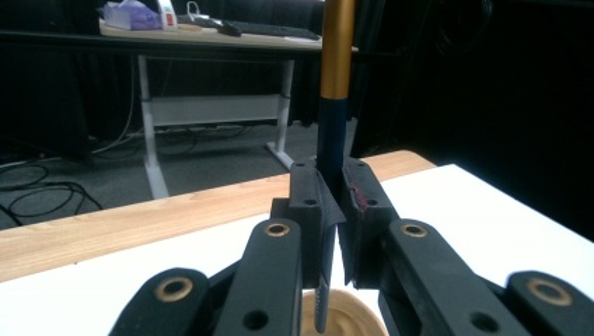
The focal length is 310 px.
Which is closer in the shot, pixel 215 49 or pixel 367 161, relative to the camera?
pixel 367 161

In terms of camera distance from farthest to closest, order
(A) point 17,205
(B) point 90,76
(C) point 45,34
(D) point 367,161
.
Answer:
(B) point 90,76 → (A) point 17,205 → (C) point 45,34 → (D) point 367,161

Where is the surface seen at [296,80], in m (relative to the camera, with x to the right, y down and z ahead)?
(-0.010, -0.603, 2.073)

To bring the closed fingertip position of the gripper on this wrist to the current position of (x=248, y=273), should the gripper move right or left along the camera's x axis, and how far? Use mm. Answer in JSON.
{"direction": "left", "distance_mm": 19}

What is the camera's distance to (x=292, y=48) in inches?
43.20

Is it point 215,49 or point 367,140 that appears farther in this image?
point 367,140

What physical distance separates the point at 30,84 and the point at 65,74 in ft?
0.591

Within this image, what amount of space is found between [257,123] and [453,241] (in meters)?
2.027

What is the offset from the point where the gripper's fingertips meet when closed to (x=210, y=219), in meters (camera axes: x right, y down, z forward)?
(-0.118, 0.056, 0.267)

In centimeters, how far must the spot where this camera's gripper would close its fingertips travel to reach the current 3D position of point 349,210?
2.9

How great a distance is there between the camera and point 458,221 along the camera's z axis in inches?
16.49

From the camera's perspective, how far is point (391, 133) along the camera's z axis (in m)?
1.511

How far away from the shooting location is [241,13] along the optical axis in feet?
5.207

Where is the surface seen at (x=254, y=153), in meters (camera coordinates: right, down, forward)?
(-0.279, -0.100, 1.956)

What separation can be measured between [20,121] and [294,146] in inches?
57.07

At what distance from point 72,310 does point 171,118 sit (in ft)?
4.752

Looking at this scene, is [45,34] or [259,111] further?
[259,111]

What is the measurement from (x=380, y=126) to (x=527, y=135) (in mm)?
722

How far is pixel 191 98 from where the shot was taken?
155.7cm

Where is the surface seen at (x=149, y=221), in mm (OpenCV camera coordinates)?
(-177, 63, 362)

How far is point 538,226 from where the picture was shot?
44.0 cm

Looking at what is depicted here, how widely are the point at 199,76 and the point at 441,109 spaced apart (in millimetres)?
1154

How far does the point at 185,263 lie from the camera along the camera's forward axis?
0.974ft

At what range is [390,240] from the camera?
0.233 ft

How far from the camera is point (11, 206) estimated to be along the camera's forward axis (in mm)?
1263

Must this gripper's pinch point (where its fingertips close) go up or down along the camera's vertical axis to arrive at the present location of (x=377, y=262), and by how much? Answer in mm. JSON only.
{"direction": "down", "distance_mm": 17}

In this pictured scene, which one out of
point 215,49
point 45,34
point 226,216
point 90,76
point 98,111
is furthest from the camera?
point 98,111
